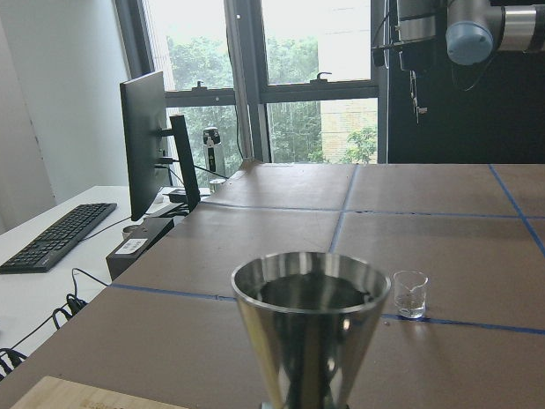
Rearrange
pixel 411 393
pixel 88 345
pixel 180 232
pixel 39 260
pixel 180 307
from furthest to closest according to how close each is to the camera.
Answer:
pixel 39 260 > pixel 180 232 > pixel 180 307 > pixel 88 345 > pixel 411 393

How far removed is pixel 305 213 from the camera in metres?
1.028

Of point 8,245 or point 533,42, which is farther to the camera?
point 8,245

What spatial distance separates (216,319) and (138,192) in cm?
44.3

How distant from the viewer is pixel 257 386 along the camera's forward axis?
52.8 centimetres

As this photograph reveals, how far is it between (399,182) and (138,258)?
737mm

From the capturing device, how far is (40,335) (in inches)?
31.86

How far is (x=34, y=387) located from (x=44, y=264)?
1.990 ft

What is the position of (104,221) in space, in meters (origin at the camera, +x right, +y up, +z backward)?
(-0.549, -0.056, -1.342)

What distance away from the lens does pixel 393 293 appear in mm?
675

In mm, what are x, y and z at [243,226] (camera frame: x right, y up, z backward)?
(-70, -52, -985)

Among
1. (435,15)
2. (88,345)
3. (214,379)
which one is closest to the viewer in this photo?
(214,379)

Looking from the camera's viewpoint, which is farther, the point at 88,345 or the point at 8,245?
the point at 8,245

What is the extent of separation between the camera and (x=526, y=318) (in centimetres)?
59.9

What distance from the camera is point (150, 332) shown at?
0.646m

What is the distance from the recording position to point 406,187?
113.9 cm

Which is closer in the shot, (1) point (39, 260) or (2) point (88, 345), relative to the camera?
(2) point (88, 345)

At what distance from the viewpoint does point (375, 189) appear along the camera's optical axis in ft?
3.755

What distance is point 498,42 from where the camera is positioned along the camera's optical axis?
0.717 metres

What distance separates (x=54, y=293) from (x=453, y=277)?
0.870 m

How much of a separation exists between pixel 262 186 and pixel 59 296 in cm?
61.2

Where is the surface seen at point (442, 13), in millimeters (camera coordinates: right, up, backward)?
(317, 356, -761)

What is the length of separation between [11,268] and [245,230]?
0.630m
